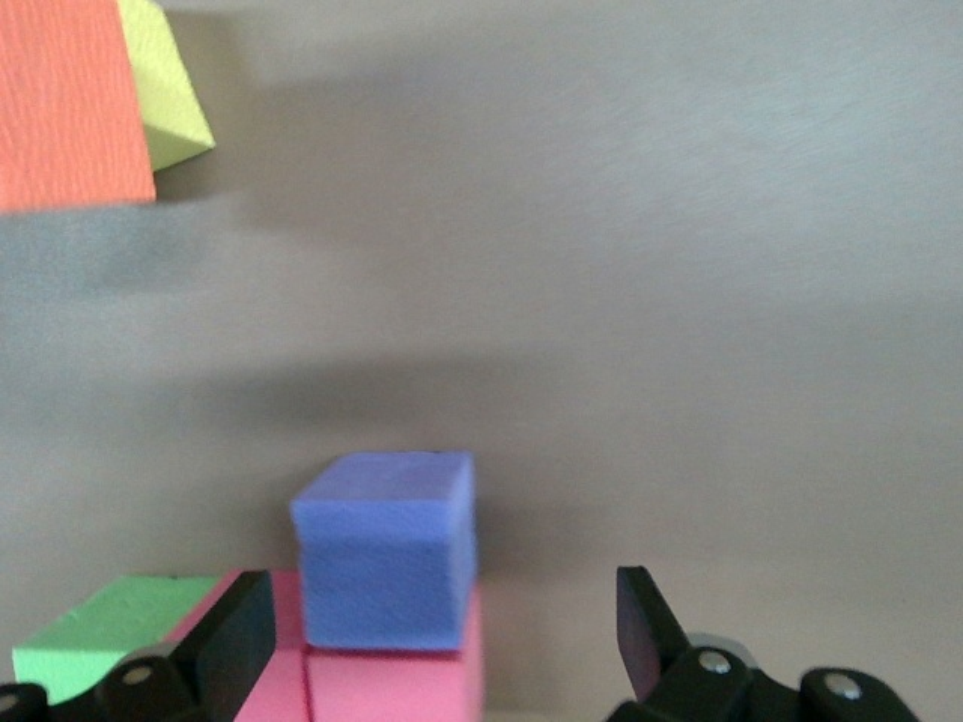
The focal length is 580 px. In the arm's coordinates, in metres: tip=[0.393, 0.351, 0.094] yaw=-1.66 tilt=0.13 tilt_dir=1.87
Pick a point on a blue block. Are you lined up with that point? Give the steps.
Blue block: pixel (385, 519)
Where the gripper would land: (485, 459)
Error right in the picture ≈ -0.028 m
Error up in the picture ≈ -0.001 m
Picture right, in the arm's axes = (cos(yaw), sin(yaw)) = (cos(-1.66), sin(-1.66)) = (-0.089, -0.996)
Picture up, in the arm's axes = (-sin(yaw), cos(yaw)) = (0.996, -0.089)
Move = error right · picture right + error up · picture up = -0.028 · (-0.089, -0.996) + (-0.001) · (0.996, -0.089) = (0.001, 0.028) m
Goal = tip + move = (0.393, 0.351) + (0.001, 0.028) = (0.394, 0.379) m
Length of the move = √(0.001² + 0.028²) = 0.028 m
Lined up (within 0.02 m)? 0.028 ≥ 0.02, so no
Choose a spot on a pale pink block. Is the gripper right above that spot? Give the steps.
Pale pink block: pixel (355, 685)
Where the gripper would land: (485, 459)
Error right in the picture ≈ -0.044 m
Error up in the picture ≈ -0.071 m
Picture right, in the arm's axes = (cos(yaw), sin(yaw)) = (cos(-1.66), sin(-1.66)) = (-0.089, -0.996)
Picture up, in the arm's axes = (-sin(yaw), cos(yaw)) = (0.996, -0.089)
Move = error right · picture right + error up · picture up = -0.044 · (-0.089, -0.996) + (-0.071) · (0.996, -0.089) = (-0.067, 0.050) m
Goal = tip + move = (0.393, 0.351) + (-0.067, 0.050) = (0.326, 0.401) m
Length of the move = √((-0.067)² + 0.050²) = 0.084 m
Lined up (within 0.02 m)? 0.084 ≥ 0.02, so no
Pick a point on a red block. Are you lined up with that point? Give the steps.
Red block: pixel (71, 131)
Where the gripper would land: (485, 459)
Error right in the picture ≈ -0.101 m
Error up in the picture ≈ 0.124 m
Picture right, in the arm's axes = (cos(yaw), sin(yaw)) = (cos(-1.66), sin(-1.66)) = (-0.089, -0.996)
Picture up, in the arm's axes = (-sin(yaw), cos(yaw)) = (0.996, -0.089)
Move = error right · picture right + error up · picture up = -0.101 · (-0.089, -0.996) + 0.124 · (0.996, -0.089) = (0.132, 0.090) m
Goal = tip + move = (0.393, 0.351) + (0.132, 0.090) = (0.525, 0.441) m
Length of the move = √(0.132² + 0.090²) = 0.160 m
Lined up (within 0.02 m)? 0.160 ≥ 0.02, so no
